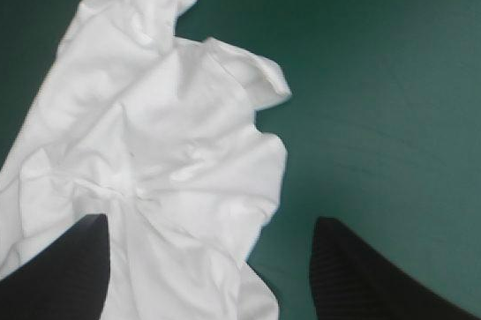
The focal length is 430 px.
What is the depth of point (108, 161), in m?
0.32
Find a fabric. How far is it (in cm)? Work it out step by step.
Pixel: (139, 134)
Edge pixels: (13, 147), (284, 159)
Apparent size = √((284 − 13)² + (159 − 147)²) = 271 px
Physical size ≈ 20.9 cm
Depth = focal length × physical size / apparent size = 430 × 20.9 / 271 = 33.2 cm
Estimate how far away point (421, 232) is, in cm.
28.3
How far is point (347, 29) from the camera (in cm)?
30.7
